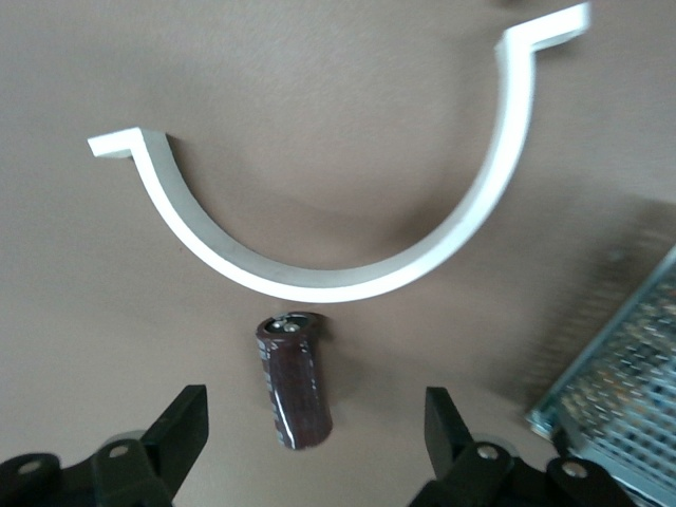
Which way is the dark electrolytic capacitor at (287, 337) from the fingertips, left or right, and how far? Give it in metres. 0.015m left, more or less.
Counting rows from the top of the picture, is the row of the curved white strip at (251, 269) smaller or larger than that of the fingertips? The row number is smaller for the curved white strip at (251, 269).
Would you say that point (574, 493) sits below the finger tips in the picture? Yes.
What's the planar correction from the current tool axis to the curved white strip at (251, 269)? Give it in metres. Move 0.030m left and 0.055m up.
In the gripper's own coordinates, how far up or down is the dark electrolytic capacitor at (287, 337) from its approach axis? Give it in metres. Go 0.023m up.
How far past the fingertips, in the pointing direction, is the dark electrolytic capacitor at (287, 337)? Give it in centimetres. 3.0cm.
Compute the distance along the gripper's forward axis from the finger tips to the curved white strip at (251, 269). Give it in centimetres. 2.6cm forward.
